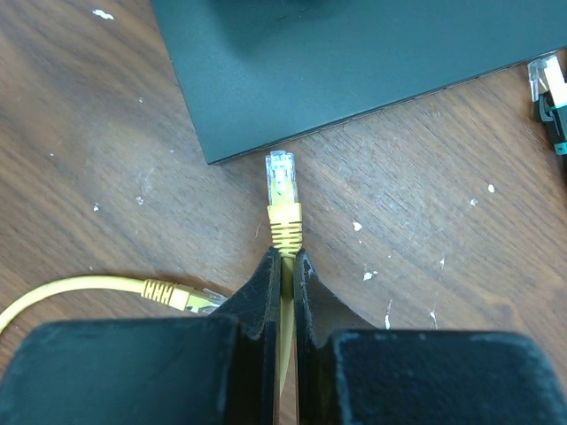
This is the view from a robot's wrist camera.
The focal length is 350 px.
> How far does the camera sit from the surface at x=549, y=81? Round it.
15 cm
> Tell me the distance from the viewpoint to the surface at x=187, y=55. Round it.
13 cm
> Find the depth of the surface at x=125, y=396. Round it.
3 cm
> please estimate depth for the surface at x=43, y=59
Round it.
16 cm
